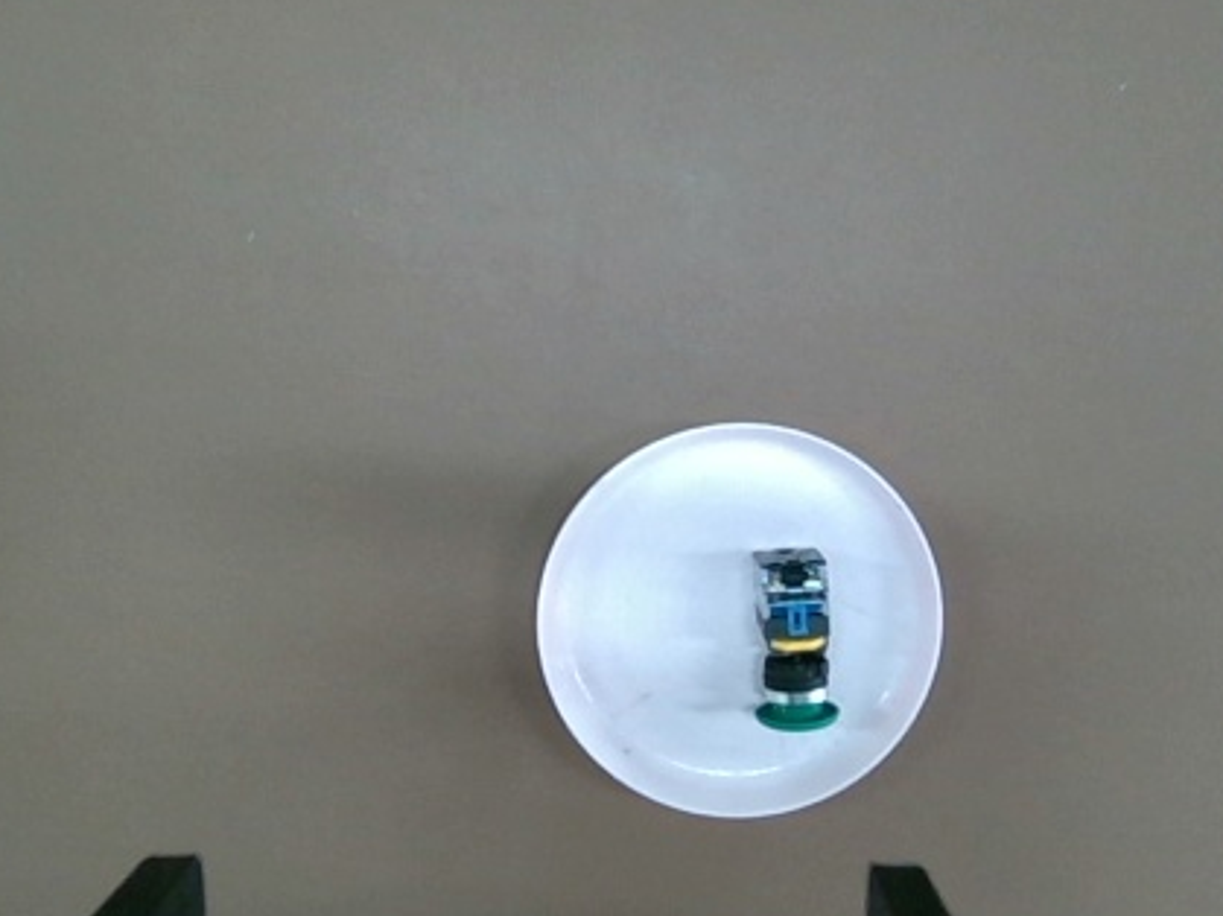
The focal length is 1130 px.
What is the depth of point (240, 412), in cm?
52.6
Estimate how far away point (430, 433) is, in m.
0.526
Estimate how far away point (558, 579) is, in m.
0.524
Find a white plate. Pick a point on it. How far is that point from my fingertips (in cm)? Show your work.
Where the fingertips would meet: pixel (545, 891), depth: about 16.4 cm
White plate: pixel (649, 634), depth: about 53.3 cm
Forward = object depth - fingertip depth = 53.3 - 16.4 = 36.9 cm
Right of the fingertips: about 2.5 cm
Down from the fingertips: about 1.3 cm
Distance = sqrt(forward^2 + right^2 + down^2) = sqrt(36.9^2 + 2.5^2 + 1.3^2) = 37.0 cm
